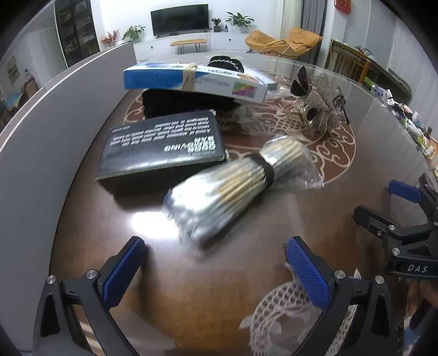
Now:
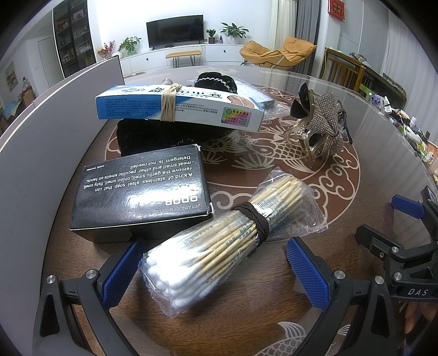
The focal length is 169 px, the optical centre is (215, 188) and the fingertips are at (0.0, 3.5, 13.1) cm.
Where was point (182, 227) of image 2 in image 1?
[202, 169]
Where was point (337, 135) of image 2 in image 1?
[332, 110]
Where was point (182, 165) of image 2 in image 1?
[201, 124]
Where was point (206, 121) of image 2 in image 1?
[220, 92]
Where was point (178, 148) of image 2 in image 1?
[197, 112]
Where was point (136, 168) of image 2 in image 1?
[160, 127]
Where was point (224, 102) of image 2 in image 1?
[234, 77]
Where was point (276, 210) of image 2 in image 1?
[281, 160]
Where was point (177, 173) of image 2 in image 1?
[197, 130]
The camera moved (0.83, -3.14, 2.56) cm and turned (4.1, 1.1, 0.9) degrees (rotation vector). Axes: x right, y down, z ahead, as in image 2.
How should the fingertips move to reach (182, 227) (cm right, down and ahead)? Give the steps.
Same point in image 1: (202, 169)
Lens distortion: small
Without the rotation = (202, 169) rotated by (-4.1, -1.1, -0.9) degrees = (199, 181)
Disparity in y = 181 - 227 = -46 px
Pixels from centre = 181 - 188 = -7 px
Depth = (focal length * move down - pixels from centre * move ahead) / disparity = (169 * (-3.14) - (-7) * 2.56) / (-46) = (-530.66 - (-17.92)) / (-46) = -512.74 / (-46) = 11.1 cm
Right of the camera = (x - centre x) * depth / focal length = (182 - 215) * 11.1 / 169 = -2.2 cm
Down from the camera = (y - centre y) * depth / focal length = (227 - 188) * 11.1 / 169 = 2.6 cm
From the fingertips = (right, down, depth) - fingertips = (-2.2, 2.6, 11.1) - (0.0, 3.5, 13.1) = (-2.2, -0.9, -2.0) cm
Between the fingers? maybe
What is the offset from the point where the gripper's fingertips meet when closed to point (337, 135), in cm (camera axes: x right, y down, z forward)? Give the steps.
Same point in image 1: (332, 110)
Lens distortion: too large to triangulate
Depth by eye: about 15.0 cm
Right of the camera: about 14.1 cm
Down from the camera: about -6.2 cm
From the fingertips = (right, down, depth) - fingertips = (14.1, -6.2, 15.0) - (0.0, 3.5, 13.1) = (14.1, -9.7, 1.9) cm
Between the fingers? no
